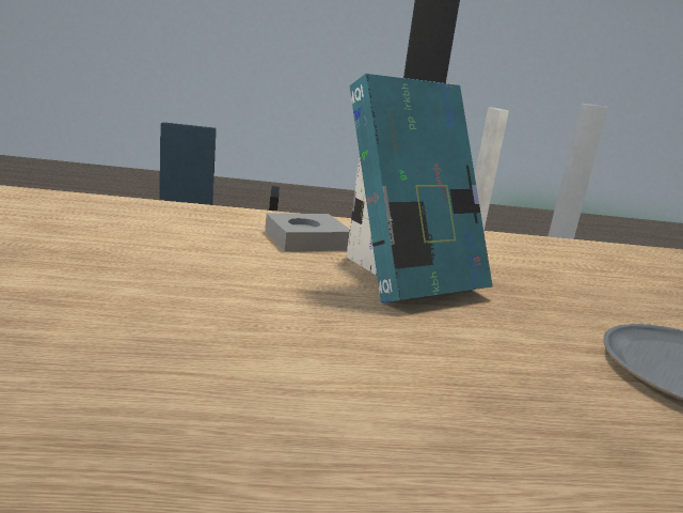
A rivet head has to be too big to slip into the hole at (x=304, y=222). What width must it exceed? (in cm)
4

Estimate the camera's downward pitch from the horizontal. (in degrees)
18

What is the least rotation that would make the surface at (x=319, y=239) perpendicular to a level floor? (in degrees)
0

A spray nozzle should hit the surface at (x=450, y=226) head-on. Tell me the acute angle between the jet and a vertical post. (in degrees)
62

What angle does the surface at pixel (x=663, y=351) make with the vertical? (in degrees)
90

